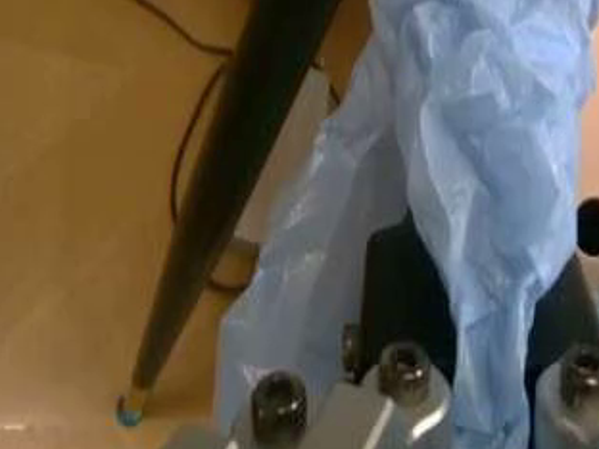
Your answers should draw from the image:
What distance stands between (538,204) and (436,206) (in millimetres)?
15

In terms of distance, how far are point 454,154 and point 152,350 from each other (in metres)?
0.629

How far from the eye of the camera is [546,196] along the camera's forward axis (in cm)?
8.4

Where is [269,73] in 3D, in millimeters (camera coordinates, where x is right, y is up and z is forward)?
(-16, 69, 388)

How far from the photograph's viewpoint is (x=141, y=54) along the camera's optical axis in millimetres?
986

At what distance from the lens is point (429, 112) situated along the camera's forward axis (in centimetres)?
8.4

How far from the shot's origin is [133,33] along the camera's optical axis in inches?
39.04

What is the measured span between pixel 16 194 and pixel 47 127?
8.3cm

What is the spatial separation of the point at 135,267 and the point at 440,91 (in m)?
0.838

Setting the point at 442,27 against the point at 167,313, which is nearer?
the point at 442,27

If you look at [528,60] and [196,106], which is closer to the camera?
[528,60]

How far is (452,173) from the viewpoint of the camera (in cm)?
8.4

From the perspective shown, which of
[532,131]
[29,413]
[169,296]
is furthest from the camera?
[29,413]

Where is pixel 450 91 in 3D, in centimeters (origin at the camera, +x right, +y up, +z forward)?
(2.1, 1.4, 8.4)

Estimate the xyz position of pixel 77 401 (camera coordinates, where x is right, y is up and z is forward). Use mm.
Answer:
(-265, -163, 816)

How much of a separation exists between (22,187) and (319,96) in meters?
0.427

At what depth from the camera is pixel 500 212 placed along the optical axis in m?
0.087

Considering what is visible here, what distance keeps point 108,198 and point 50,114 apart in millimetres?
119

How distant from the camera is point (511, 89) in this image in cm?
8.6

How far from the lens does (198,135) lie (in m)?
0.973

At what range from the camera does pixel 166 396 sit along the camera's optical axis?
33.39 inches

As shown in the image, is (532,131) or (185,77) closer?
(532,131)

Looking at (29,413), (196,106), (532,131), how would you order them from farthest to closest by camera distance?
(196,106)
(29,413)
(532,131)
